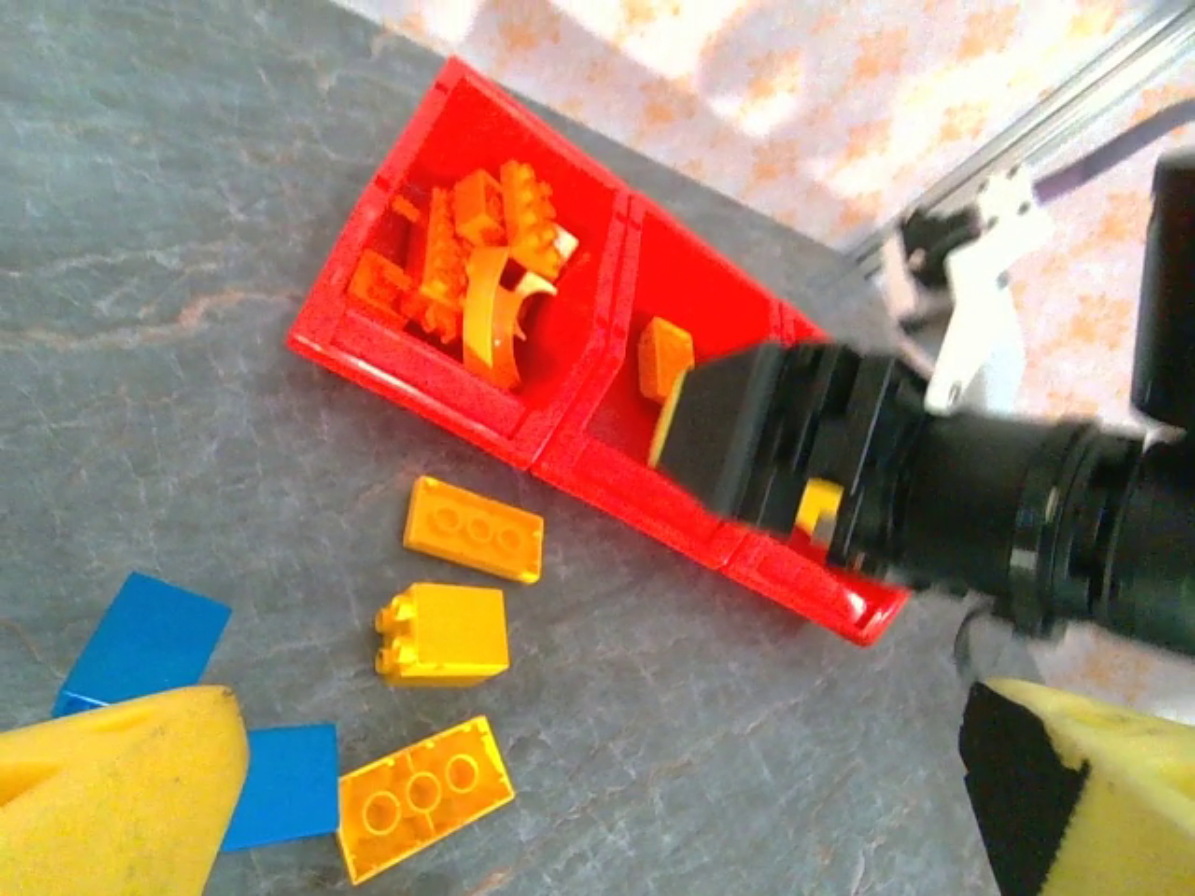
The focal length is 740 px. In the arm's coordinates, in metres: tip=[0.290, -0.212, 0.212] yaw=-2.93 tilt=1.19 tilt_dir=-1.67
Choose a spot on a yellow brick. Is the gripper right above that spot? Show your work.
Yellow brick: at (471, 531)
Going straight down, the gripper lands at: (203, 871)
Gap right in the picture ≈ 0.069 m
Gap up in the picture ≈ 0.137 m
Picture right, in the arm's axes = (cos(yaw), sin(yaw)) = (cos(-2.93), sin(-2.93)) = (-0.978, -0.210)
Picture up, in the arm's axes = (-sin(yaw), cos(yaw)) = (0.210, -0.978)
Move = gap right * picture right + gap up * picture up = 0.069 * (-0.978, -0.210) + 0.137 * (0.210, -0.978) = (-0.039, -0.148) m
Goal = tip + move = (0.290, -0.212) + (-0.039, -0.148) = (0.251, -0.360) m
Length of the move = sqrt((-0.039)^2 + (-0.148)^2) = 0.153 m
Lined up (within 0.02 m)? 0.153 >= 0.02, so no
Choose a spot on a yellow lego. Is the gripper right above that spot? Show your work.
Yellow lego: at (404, 801)
Going straight down, the gripper lands at: (203, 871)
Gap right in the picture ≈ 0.053 m
Gap up in the picture ≈ 0.022 m
Picture right, in the arm's axes = (cos(yaw), sin(yaw)) = (cos(-2.93), sin(-2.93)) = (-0.978, -0.210)
Picture up, in the arm's axes = (-sin(yaw), cos(yaw)) = (0.210, -0.978)
Move = gap right * picture right + gap up * picture up = 0.053 * (-0.978, -0.210) + 0.022 * (0.210, -0.978) = (-0.047, -0.033) m
Goal = tip + move = (0.290, -0.212) + (-0.047, -0.033) = (0.243, -0.245) m
Length of the move = sqrt((-0.047)^2 + (-0.033)^2) = 0.057 m
Lined up (within 0.02 m)? 0.057 >= 0.02, so no
